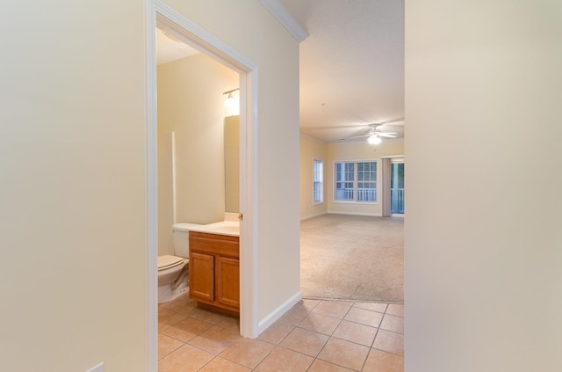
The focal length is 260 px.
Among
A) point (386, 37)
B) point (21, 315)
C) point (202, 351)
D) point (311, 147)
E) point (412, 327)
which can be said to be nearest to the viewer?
point (21, 315)

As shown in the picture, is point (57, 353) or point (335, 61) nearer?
point (57, 353)

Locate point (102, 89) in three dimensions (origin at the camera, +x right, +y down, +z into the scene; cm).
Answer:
(-75, -41, 110)

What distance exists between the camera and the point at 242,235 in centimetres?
205

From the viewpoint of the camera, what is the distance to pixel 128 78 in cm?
119

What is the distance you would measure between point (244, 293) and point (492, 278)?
5.22 ft

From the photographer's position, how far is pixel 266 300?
7.19 feet

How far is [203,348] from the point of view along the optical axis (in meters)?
1.91

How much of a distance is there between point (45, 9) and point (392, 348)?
8.69 feet

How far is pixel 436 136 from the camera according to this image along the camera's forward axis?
1.06 m

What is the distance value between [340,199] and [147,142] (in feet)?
29.2

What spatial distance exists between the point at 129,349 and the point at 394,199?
9.04 m

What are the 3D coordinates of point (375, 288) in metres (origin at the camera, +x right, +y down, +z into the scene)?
(1.09, 1.18, 3.02)

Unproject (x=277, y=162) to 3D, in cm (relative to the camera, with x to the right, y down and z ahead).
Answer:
(-3, -21, 235)

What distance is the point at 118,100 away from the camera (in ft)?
3.80

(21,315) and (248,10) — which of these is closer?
(21,315)

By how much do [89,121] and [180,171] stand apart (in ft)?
7.04

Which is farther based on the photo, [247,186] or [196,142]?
[196,142]

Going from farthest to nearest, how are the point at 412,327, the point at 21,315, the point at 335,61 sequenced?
the point at 335,61 > the point at 412,327 > the point at 21,315

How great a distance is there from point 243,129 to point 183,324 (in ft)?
5.73

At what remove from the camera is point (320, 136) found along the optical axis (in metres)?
8.45

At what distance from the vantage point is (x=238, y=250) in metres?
2.22

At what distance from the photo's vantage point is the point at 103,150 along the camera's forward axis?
3.64 feet
